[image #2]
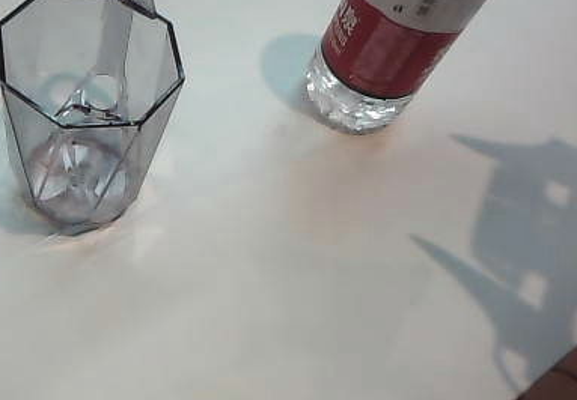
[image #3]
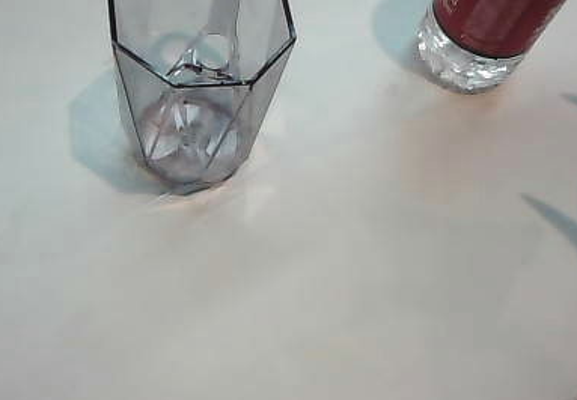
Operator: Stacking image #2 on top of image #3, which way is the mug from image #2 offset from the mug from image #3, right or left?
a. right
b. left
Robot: b
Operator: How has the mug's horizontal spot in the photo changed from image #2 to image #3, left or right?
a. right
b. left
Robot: a
